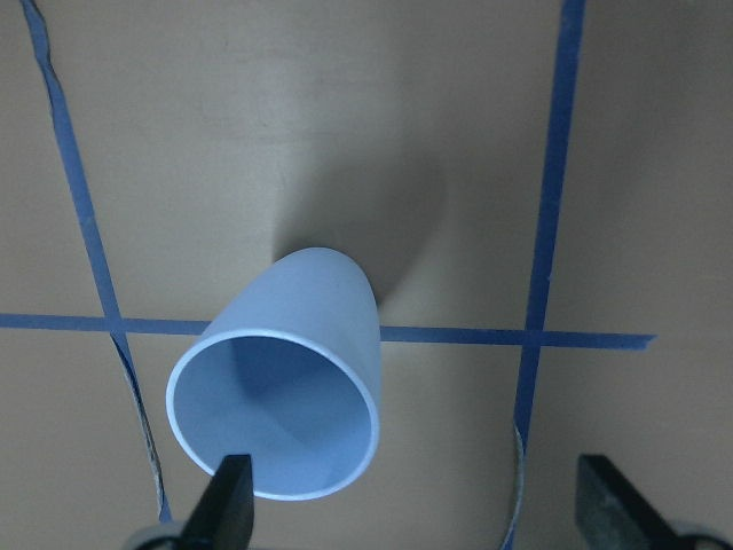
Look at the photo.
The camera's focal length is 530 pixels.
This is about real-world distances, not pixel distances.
1. Between pixel column 387, row 115 and pixel column 225, row 62, what's the distance?
About 3.1 in
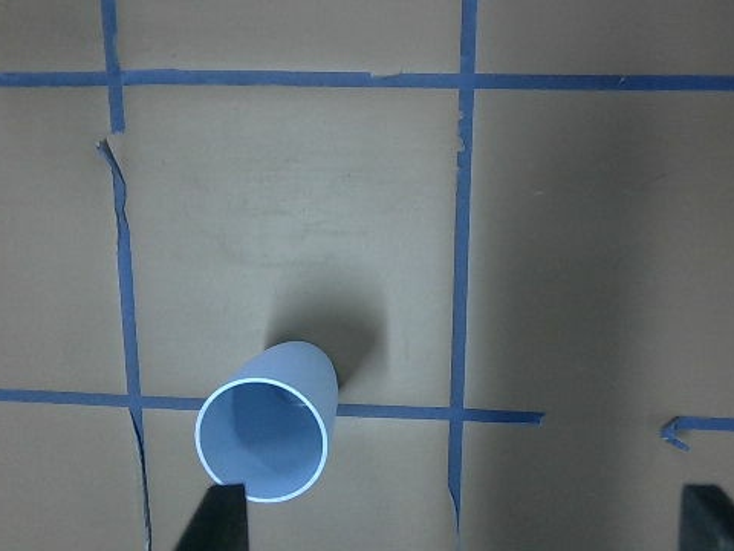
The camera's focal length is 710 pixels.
2. Between pixel column 361, row 433 and pixel column 72, row 414, what's the distance?
About 8.7 in
